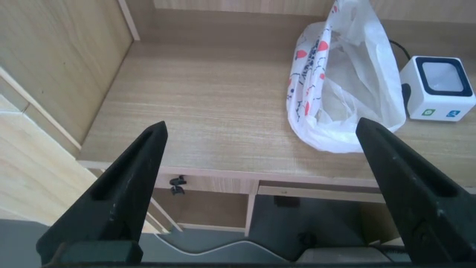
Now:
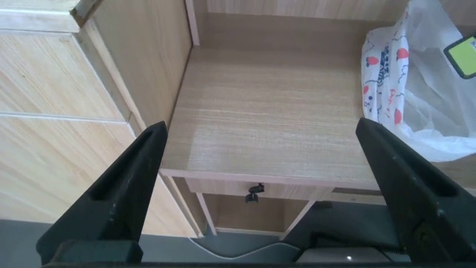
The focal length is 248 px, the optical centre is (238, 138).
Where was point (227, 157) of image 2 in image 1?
hidden
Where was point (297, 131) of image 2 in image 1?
[219, 124]
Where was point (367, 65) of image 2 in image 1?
[295, 59]
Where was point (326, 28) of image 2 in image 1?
[271, 23]
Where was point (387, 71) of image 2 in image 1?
[311, 63]
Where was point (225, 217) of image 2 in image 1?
[188, 212]
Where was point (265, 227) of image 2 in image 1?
[227, 223]
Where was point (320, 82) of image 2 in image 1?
[252, 76]
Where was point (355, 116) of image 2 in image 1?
[281, 109]
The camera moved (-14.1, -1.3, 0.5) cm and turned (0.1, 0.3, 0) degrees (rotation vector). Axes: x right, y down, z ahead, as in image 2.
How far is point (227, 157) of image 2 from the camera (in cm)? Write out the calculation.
In image 1: hidden, so can't triangulate
Depth by eye ≈ 40.7 cm
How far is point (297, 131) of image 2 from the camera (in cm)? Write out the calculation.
In image 1: (219, 124)
Lens distortion: small
Corrected for the turn = (219, 124) rotated by (-0.1, -0.3, 0) degrees = (218, 124)
Parallax in x = 218 − 297 = -79 px
Pixels from centre = 218 − 238 = -20 px
Depth = (focal length × move right − pixels from centre × move ahead) / parallax = (248 × (-14.1) − (-20) × 0.5) / (-79) = (-3496.8 − (-10)) / (-79) = -3486.8 / (-79) = 44.1 cm
